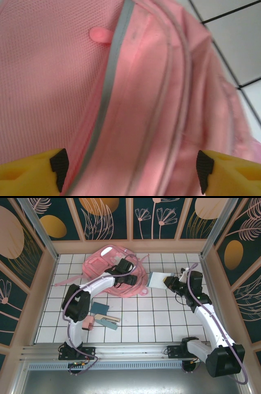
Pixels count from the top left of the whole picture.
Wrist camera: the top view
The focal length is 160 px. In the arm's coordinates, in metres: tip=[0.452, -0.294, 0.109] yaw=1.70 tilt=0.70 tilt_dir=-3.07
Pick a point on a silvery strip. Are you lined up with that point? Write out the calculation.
Silvery strip: pixel (106, 88)
Going straight down, the gripper lands at: (129, 153)
Offset right in the picture ≈ -0.019 m
Offset up in the picture ≈ 0.050 m
Picture right, in the arm's axes = (cos(yaw), sin(yaw)) = (cos(1.70), sin(1.70)) = (-0.129, 0.992)
Picture up, in the arm's axes = (-sin(yaw), cos(yaw)) = (-0.992, -0.129)
Move = offset right * picture right + offset up * picture up = -0.019 * (-0.129, 0.992) + 0.050 * (-0.992, -0.129) = (-0.047, -0.025) m
Target = tip + move = (0.452, -0.294) + (-0.047, -0.025) = (0.405, -0.319) m
Distance to move = sqrt((-0.047)^2 + (-0.025)^2) = 0.053 m
Lined up (within 0.02 m)? 0.053 >= 0.02, so no
